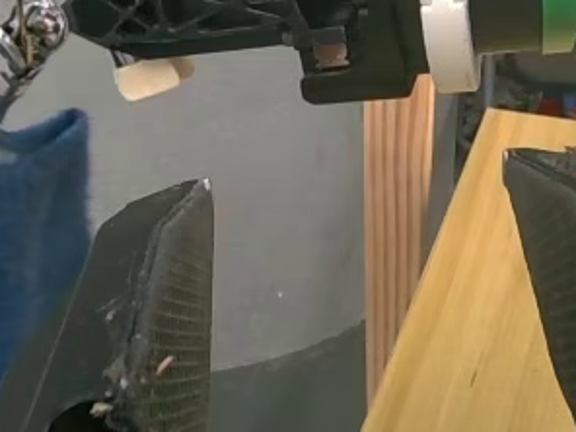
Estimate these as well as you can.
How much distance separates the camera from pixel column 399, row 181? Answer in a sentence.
The distance between the lens and pixel column 399, row 181 is 472 mm.
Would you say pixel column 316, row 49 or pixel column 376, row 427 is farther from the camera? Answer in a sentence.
Between pixel column 316, row 49 and pixel column 376, row 427, the more distant from the lens is pixel column 376, row 427.
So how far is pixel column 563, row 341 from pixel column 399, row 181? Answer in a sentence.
The estimated distance from pixel column 399, row 181 to pixel column 563, row 341 is 389 mm.
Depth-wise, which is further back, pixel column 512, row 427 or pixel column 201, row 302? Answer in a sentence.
For pixel column 512, row 427 versus pixel column 201, row 302, the deeper object is pixel column 512, row 427.
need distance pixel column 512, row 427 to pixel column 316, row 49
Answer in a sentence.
The straight-line distance between pixel column 512, row 427 and pixel column 316, row 49 is 234 mm.
